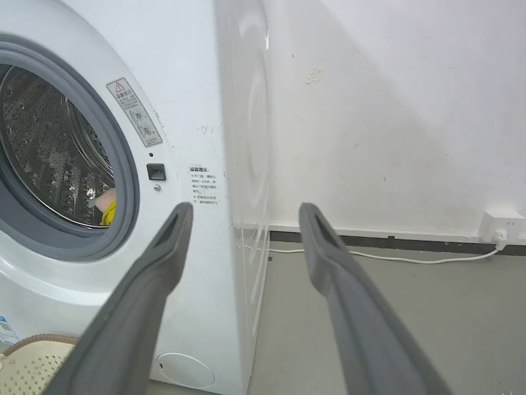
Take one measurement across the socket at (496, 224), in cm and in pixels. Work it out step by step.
Physical size ≈ 10.9 cm
Edges: (480, 224), (521, 226)
Size in the image = √((521 − 480)² + (226 − 224)²) = 41 px
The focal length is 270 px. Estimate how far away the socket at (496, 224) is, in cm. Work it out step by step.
Depth = focal length × physical size / size in the image = 270 × 10.9 / 41 = 71.8 cm
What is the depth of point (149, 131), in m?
0.316
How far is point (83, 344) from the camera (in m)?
0.058
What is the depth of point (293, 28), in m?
0.671
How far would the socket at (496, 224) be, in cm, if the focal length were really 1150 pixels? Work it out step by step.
Depth = focal length × physical size / size in the image = 1150 × 10.9 / 41 = 305.7 cm
